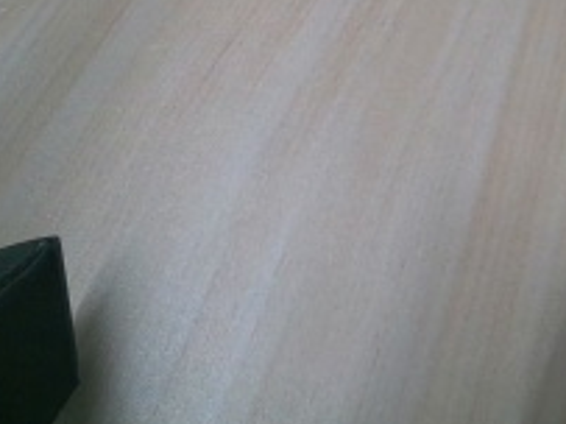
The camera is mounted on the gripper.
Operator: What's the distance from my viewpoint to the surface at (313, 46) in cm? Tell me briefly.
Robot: From where the picture was taken, the surface at (313, 46) is about 12.8 centimeters away.
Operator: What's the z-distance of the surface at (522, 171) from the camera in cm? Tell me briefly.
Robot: From the viewpoint of this photo, the surface at (522, 171) is 11.2 centimeters away.
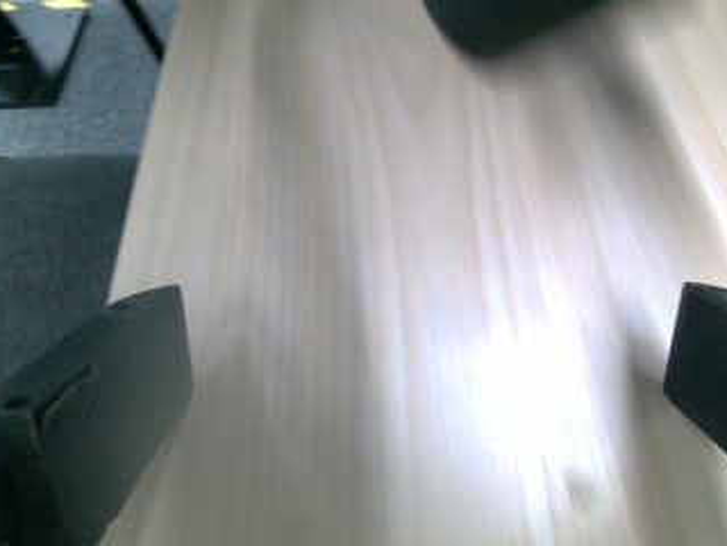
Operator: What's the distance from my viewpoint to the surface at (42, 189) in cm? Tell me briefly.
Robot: From where the picture was taken, the surface at (42, 189) is about 20.2 centimeters away.
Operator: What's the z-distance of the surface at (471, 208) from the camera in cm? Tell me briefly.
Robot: From the viewpoint of this photo, the surface at (471, 208) is 11.4 centimeters away.
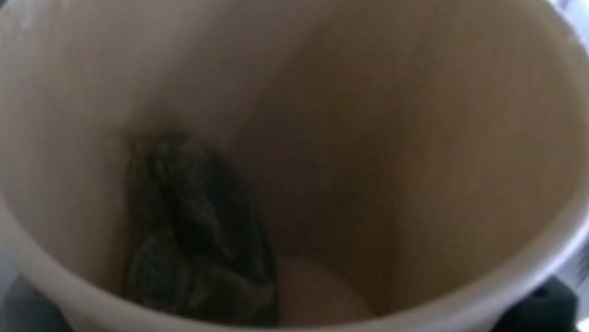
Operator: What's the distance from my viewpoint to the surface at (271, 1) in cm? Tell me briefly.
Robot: From where the picture was taken, the surface at (271, 1) is about 9.7 centimeters away.
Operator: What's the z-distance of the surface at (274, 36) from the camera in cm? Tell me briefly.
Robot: From the viewpoint of this photo, the surface at (274, 36) is 10.1 centimeters away.
